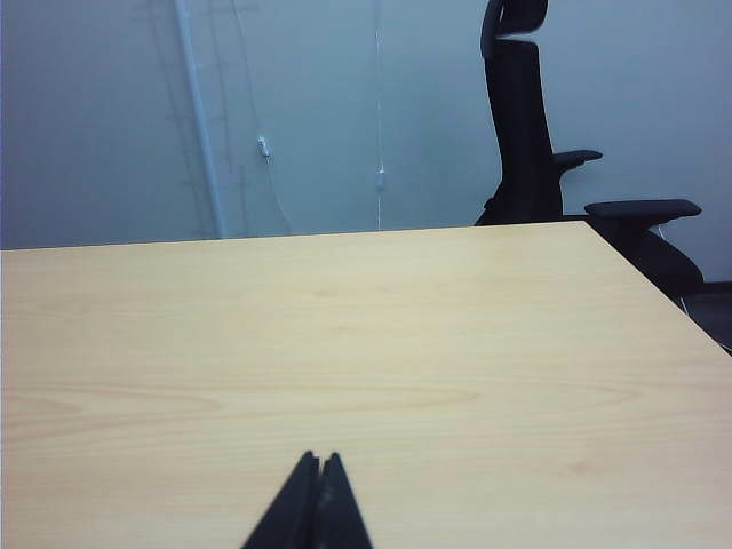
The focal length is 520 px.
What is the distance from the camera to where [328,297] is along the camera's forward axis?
57.5cm

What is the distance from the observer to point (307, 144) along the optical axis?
6.105ft

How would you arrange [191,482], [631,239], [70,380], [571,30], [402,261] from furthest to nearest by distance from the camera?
[571,30] → [631,239] → [402,261] → [70,380] → [191,482]

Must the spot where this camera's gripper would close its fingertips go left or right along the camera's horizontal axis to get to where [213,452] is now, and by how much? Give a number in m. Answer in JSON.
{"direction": "left", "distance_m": 0.101}

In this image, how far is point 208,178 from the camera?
1871 millimetres

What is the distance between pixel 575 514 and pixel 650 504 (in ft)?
0.149

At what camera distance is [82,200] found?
74.42 inches

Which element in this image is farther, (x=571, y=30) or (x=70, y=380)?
(x=571, y=30)

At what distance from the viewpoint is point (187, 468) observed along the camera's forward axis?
0.347m

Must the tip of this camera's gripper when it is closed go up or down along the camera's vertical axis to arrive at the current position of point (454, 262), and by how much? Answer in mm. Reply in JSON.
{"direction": "up", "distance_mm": 50}

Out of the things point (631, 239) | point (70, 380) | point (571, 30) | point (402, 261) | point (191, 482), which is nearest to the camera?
point (191, 482)

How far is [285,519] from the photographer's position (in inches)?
3.14

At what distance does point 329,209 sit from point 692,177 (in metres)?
1.325

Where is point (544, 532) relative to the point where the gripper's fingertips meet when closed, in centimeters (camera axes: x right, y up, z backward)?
(10.5, -10.7, -19.5)

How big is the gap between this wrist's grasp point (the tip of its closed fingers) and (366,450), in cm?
27.3

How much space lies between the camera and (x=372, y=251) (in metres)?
0.700

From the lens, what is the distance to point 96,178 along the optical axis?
1.862 metres

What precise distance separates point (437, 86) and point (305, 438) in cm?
162.9

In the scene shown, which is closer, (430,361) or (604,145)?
(430,361)

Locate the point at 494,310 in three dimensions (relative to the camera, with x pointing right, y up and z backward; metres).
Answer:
(0.125, -0.038, -0.530)

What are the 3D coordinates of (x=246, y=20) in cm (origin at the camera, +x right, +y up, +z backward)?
(-40.5, 81.3, -168.1)

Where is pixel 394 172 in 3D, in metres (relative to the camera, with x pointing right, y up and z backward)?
(0.079, 0.371, -1.911)

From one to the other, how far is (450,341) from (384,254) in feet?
0.752

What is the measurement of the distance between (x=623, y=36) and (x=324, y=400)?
1.763 metres

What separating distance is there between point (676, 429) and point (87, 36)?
1.928 metres

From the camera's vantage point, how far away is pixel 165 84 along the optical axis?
68.56 inches
